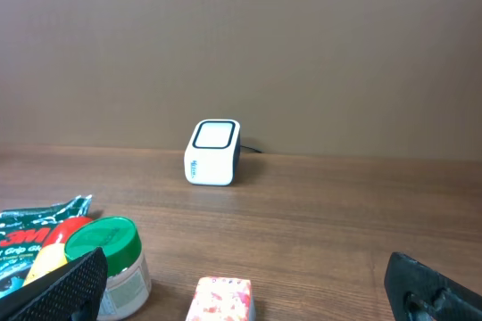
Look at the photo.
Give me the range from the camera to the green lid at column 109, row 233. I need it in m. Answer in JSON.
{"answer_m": 0.279}
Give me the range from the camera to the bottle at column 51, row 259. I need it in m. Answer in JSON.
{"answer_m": 0.287}
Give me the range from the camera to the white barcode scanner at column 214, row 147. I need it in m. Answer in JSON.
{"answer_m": 0.522}
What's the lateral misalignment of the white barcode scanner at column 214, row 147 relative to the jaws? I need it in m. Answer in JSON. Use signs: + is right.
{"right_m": -0.060}
